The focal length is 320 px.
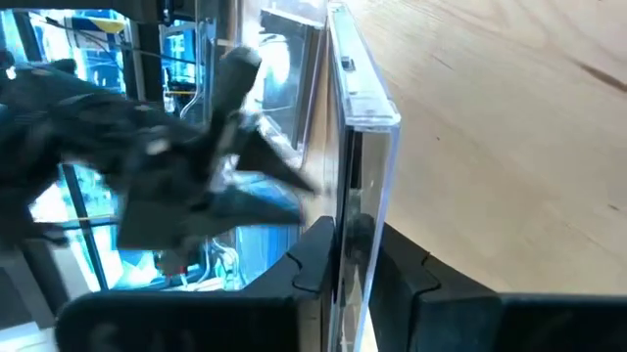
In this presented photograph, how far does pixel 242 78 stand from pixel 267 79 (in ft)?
0.770

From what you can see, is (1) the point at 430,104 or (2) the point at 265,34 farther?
(2) the point at 265,34

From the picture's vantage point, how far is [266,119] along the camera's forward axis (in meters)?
0.432

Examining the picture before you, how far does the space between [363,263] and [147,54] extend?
971 millimetres

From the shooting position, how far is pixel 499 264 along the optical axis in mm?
167

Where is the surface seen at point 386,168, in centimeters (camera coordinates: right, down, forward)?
(1.4, -0.2, 6.4)

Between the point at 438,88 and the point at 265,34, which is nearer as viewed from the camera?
the point at 438,88

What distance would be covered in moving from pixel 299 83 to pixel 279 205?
0.485 ft

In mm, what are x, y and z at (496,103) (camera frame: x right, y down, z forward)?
(92, -39, 160)

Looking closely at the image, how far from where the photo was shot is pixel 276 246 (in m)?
0.392

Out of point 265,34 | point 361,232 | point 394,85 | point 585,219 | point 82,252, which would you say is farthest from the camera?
point 82,252

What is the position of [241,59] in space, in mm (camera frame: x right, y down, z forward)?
(-46, -74, 193)

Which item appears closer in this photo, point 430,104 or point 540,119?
point 540,119

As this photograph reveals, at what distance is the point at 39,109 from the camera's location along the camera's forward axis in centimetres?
18.0

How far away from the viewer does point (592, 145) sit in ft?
0.416

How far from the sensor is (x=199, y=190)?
0.712 feet

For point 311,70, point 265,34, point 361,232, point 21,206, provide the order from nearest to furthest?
point 361,232 → point 21,206 → point 311,70 → point 265,34

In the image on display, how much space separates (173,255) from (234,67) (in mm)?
145

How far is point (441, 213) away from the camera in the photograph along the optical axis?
19.7 centimetres

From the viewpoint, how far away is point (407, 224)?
8.89 inches

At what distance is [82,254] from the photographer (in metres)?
3.840

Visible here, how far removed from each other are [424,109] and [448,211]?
0.066 m

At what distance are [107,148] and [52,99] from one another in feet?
0.144
